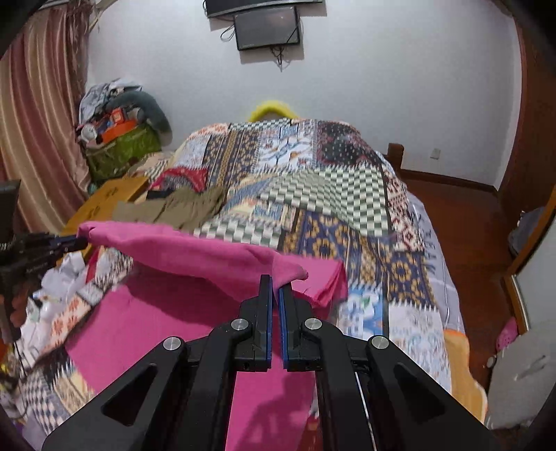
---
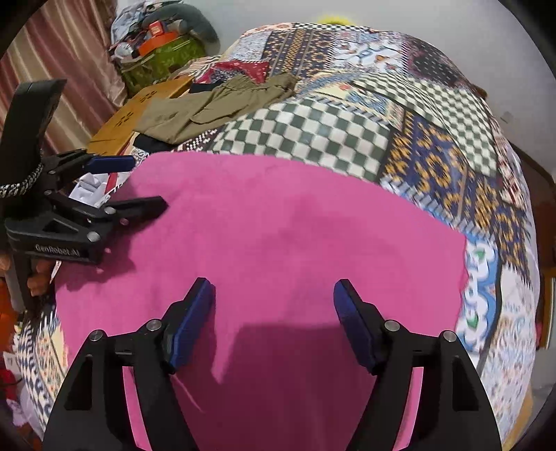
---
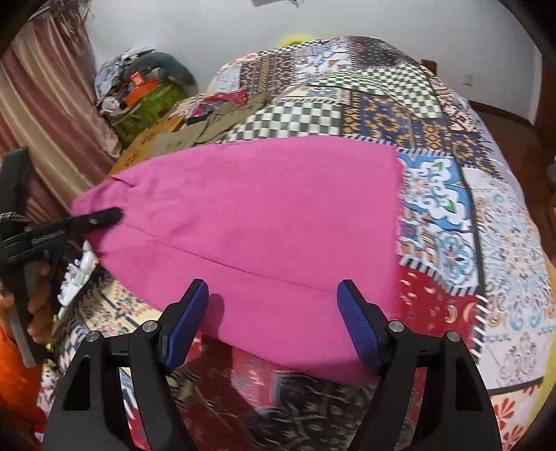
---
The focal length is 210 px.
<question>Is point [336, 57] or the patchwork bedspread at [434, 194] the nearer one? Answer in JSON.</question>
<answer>{"estimate": "patchwork bedspread at [434, 194]"}</answer>
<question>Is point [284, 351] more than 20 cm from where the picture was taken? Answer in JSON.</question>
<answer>{"estimate": false}</answer>
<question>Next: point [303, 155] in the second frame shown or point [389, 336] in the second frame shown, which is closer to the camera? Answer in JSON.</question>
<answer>{"estimate": "point [389, 336] in the second frame shown"}</answer>
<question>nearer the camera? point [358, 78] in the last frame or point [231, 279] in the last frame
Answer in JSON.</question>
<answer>{"estimate": "point [231, 279] in the last frame"}</answer>
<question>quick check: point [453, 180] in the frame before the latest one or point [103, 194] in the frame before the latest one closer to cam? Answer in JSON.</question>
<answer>{"estimate": "point [453, 180] in the frame before the latest one"}</answer>
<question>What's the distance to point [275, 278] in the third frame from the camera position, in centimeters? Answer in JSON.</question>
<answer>{"estimate_cm": 13.3}</answer>
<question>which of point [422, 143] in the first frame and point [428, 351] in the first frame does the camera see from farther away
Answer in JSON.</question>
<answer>{"estimate": "point [422, 143] in the first frame"}</answer>
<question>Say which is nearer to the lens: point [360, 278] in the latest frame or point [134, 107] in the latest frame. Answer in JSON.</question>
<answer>{"estimate": "point [360, 278] in the latest frame"}</answer>
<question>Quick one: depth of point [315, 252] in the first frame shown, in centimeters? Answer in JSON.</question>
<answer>{"estimate_cm": 34.1}</answer>
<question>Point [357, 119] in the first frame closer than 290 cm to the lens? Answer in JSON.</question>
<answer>{"estimate": true}</answer>
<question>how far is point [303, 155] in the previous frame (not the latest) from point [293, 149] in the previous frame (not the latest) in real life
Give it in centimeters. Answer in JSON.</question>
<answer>{"estimate_cm": 1.3}</answer>
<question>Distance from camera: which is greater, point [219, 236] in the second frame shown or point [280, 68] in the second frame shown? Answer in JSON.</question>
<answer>{"estimate": "point [280, 68] in the second frame shown"}</answer>
